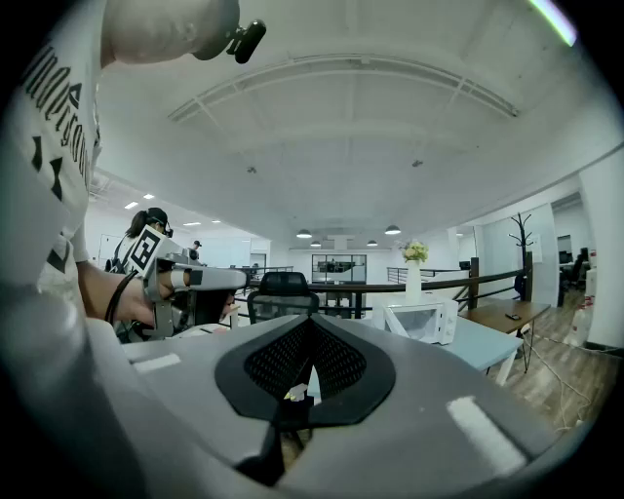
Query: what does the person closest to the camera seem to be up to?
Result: they seem to be working with hand-held gripper gear in an office-like room, though the exact task isn't clear.
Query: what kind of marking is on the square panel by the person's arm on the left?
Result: it has a blocky black and white pattern, like a printed tracking marker.
Query: Compute the depth of the spot at pixel (405, 120) in camera coordinates. (in centimetres) No need to be exact. Don't use digits.
Result: one hundred eighty-six centimetres
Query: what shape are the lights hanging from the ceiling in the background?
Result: round and dome-like
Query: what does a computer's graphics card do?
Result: it handles the work of drawing images and video for the screen.
Query: Work out how far the microwave at (421, 319) is from the camera's viewpoint. (in centimetres) No need to be exact. Don't use digits.
Result: seventy-two centimetres
Query: Say the depth of the white vase at (412, 277). (in centimetres) No need to be exact. Don't use digits.
Result: seventy-seven centimetres
